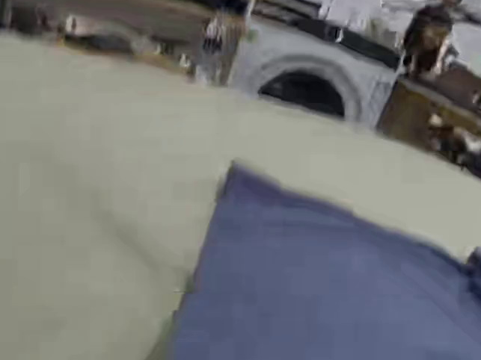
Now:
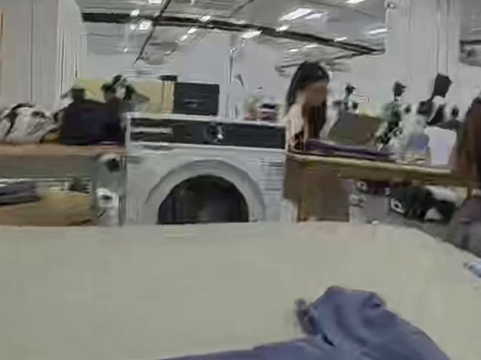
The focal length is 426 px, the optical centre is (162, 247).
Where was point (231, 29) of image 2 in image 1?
out of view
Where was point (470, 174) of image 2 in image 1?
out of view
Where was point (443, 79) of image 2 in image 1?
out of view
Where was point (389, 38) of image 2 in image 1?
out of view
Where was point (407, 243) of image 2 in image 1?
out of view
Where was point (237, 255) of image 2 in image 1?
[344, 146]
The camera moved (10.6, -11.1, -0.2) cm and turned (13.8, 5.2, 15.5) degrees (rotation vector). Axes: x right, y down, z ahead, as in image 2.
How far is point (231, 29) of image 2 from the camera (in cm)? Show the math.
Match in image 1: out of view, so can't triangulate
Depth by eye: about 768.3 cm
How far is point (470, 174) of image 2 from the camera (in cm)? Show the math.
Match in image 1: out of view, so can't triangulate
Depth by eye: about 150.7 cm
